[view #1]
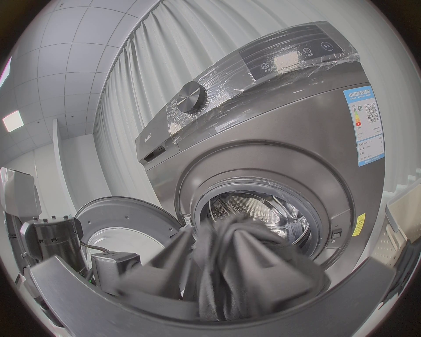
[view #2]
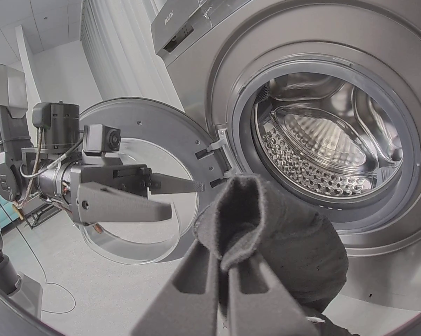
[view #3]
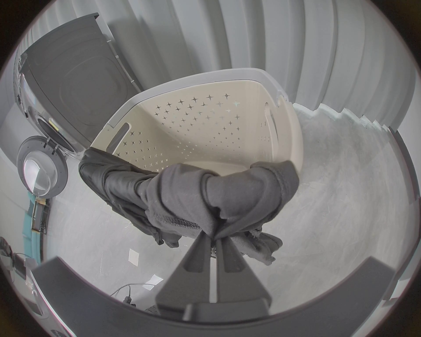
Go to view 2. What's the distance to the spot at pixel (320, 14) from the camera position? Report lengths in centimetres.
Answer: 13.2
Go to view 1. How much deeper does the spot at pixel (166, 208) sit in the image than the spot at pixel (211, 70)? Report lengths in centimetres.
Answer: 21.0
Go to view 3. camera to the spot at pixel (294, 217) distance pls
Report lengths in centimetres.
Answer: 32.3
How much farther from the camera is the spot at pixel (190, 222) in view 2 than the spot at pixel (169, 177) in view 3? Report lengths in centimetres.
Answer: 36.5
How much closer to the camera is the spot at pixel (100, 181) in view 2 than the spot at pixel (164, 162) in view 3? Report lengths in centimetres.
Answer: 29.1
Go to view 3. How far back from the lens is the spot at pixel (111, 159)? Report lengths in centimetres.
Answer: 22.8
